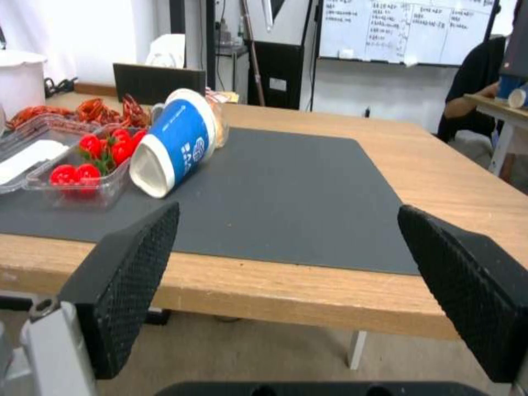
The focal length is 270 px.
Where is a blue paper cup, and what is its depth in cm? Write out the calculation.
Position in the image: (180, 141)
Endpoints: (150, 129), (200, 161)
Apparent span = √((200 - 150)² + (161 - 129)²) = 59 px
Actual span ≈ 7.2 cm
Depth = focal length × actual span / apparent span = 270 × 7.2 / 59 = 32.9 cm
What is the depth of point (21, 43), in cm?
76.6
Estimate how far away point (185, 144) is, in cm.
32.8
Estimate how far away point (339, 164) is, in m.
0.431
